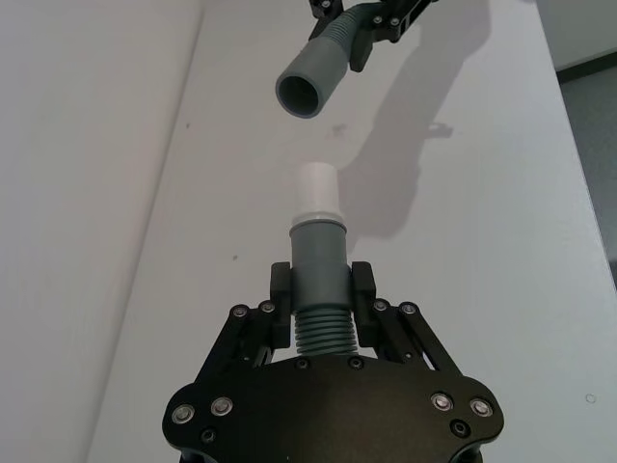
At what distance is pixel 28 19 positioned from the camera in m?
0.357

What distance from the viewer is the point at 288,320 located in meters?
0.152

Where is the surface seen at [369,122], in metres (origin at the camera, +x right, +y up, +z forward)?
(0.061, 0.108, 0.370)

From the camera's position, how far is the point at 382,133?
1.178 ft

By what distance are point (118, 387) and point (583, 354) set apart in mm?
372

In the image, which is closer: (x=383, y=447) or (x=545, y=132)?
(x=383, y=447)

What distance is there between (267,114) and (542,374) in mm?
361

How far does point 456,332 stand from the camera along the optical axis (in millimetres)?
262

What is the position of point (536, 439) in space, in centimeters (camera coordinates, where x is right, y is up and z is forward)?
(13.3, -12.0, 21.8)

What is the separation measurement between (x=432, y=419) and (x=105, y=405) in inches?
13.77

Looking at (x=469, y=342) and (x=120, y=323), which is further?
(x=120, y=323)

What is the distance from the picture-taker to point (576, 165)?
0.892 ft

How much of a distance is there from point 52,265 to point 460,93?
410 millimetres

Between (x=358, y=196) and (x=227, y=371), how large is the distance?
0.785 feet

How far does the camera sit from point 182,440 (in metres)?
0.095

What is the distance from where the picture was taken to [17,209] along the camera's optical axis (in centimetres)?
33.0

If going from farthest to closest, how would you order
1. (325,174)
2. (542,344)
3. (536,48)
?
1. (536,48)
2. (542,344)
3. (325,174)

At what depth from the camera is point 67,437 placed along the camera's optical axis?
335 millimetres

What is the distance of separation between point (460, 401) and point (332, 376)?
36 mm

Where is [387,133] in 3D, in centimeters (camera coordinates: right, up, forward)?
(7.5, 9.4, 35.7)

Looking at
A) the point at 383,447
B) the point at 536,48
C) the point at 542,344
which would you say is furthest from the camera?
the point at 536,48

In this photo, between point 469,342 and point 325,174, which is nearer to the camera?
point 325,174

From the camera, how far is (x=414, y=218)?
0.312 m
